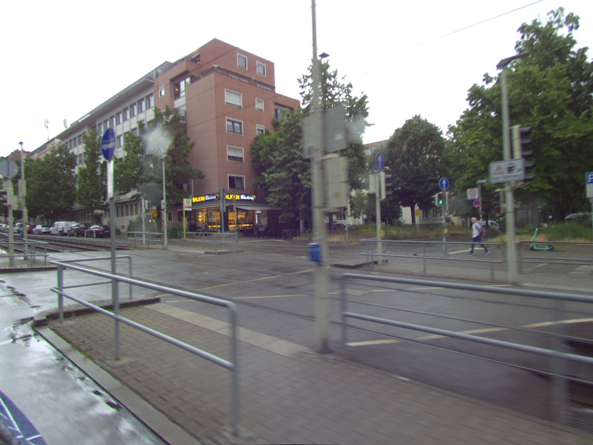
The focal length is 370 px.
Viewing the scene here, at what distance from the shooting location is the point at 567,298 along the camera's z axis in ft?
22.4

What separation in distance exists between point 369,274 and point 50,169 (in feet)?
197

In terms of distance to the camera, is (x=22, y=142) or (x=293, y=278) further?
(x=22, y=142)

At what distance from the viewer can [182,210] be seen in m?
40.9

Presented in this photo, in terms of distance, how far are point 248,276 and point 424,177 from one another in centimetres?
3274

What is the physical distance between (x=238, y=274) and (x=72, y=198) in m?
55.6

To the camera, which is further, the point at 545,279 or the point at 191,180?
the point at 191,180

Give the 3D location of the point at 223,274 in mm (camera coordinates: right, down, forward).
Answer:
(-2191, 1510, 11091)

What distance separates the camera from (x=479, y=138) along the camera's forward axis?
20.5m

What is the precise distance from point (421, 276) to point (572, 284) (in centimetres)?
327

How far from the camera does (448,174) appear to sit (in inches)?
1671

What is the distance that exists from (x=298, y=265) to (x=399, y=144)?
3062 centimetres

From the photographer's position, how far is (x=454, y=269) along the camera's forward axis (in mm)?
11194

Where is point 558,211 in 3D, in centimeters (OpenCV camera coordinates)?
(2104, -87, 2966)

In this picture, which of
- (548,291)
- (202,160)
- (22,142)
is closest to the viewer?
(548,291)

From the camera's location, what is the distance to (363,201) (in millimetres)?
47803

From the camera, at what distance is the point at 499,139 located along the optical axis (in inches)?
990

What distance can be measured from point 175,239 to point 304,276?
81.5 feet

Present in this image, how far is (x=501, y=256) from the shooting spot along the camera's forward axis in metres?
16.1

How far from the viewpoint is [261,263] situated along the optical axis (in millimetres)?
13705

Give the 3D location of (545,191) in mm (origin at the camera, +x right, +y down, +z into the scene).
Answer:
(13879, -1660, 20601)

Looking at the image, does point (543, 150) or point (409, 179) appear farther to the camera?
point (409, 179)

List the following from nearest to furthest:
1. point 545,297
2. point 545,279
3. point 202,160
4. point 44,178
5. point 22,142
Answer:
1. point 545,297
2. point 545,279
3. point 22,142
4. point 202,160
5. point 44,178
